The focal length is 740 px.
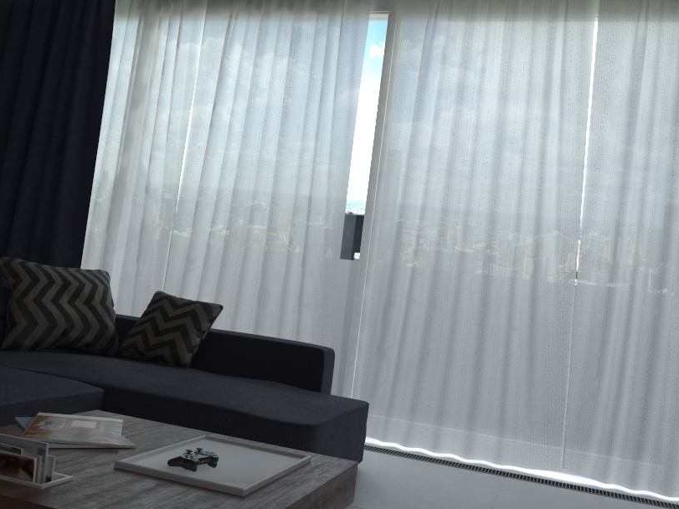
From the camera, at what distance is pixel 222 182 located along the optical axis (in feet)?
14.9

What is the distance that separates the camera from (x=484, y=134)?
406cm

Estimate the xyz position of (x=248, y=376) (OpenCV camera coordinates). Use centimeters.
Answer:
(-45, 59, 367)

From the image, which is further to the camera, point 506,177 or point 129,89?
point 129,89

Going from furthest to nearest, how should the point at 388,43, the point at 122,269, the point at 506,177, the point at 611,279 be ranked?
the point at 122,269 → the point at 388,43 → the point at 506,177 → the point at 611,279

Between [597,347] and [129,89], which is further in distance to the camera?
[129,89]

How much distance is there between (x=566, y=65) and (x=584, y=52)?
0.39 ft

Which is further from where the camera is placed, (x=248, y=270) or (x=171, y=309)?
(x=248, y=270)

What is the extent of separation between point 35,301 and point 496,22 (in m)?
2.86

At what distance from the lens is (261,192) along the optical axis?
447 cm

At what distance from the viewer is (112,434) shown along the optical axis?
184cm

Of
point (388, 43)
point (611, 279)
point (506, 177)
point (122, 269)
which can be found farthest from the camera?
point (122, 269)

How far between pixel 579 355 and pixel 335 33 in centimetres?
230

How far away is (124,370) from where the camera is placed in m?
3.17

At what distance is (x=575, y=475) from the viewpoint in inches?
154

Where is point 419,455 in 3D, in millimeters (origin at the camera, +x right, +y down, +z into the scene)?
(415, 1032, 3911)

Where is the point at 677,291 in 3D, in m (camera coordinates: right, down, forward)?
(1.68, 0.18, 3.70)

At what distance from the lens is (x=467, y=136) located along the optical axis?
409cm

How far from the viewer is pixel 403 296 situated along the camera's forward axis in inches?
162

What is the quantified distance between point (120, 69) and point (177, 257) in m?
1.34

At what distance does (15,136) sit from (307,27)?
211 cm

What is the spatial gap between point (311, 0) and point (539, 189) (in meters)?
1.85

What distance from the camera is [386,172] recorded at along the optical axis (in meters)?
4.17
